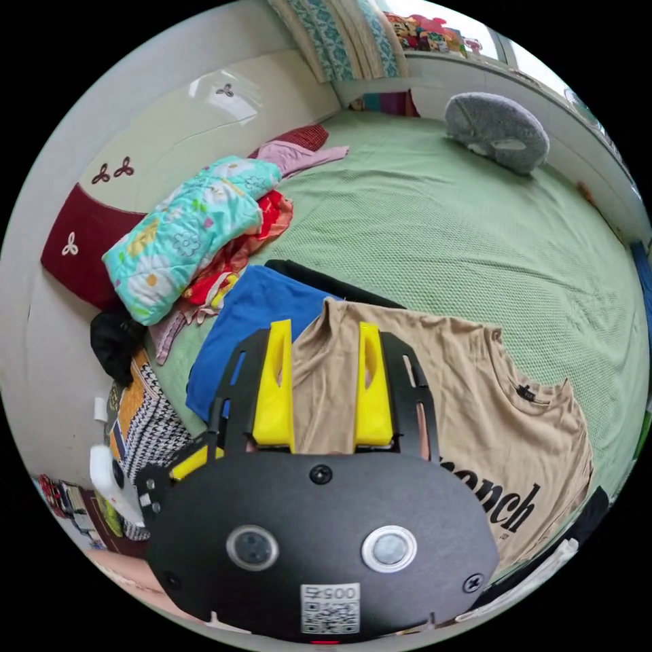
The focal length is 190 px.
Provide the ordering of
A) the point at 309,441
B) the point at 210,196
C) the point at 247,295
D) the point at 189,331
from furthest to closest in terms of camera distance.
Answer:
the point at 189,331 > the point at 210,196 > the point at 247,295 > the point at 309,441

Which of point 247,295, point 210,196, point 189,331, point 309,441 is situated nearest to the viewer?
point 309,441

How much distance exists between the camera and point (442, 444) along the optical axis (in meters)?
0.198

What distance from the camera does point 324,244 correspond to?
363mm

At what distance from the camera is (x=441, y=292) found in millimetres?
258

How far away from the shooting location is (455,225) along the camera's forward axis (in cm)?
28.5

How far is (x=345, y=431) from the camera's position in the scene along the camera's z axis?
0.243 metres

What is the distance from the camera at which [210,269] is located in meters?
0.380

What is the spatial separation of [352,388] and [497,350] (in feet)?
0.718

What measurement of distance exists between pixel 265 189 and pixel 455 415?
620 mm

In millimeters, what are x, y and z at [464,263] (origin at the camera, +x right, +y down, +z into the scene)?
(229, -111, 258)

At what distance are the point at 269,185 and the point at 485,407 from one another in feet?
2.127

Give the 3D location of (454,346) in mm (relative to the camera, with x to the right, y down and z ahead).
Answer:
(177, 23, 229)

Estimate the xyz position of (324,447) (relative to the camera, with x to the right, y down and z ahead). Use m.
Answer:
(-0.004, 0.166, 0.239)

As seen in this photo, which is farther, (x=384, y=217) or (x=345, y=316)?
(x=384, y=217)

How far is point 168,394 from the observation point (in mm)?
379

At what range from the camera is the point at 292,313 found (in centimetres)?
26.9

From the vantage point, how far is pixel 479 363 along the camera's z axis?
212mm

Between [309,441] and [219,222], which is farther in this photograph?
[219,222]

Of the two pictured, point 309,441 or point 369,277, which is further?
point 369,277

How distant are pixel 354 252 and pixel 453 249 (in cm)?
18.1

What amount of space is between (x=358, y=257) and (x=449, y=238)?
178 millimetres

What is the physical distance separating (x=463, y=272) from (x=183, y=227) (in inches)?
21.17
